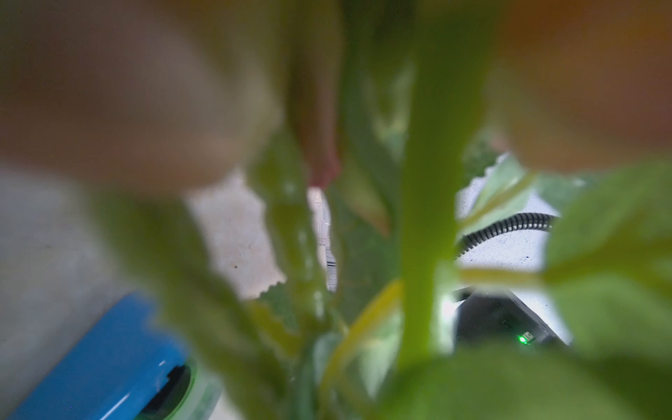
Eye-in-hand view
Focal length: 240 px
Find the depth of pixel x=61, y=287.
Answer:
Approx. 106 millimetres
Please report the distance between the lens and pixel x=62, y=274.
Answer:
Approx. 106 millimetres
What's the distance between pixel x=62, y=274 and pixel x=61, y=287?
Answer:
Approx. 6 millimetres
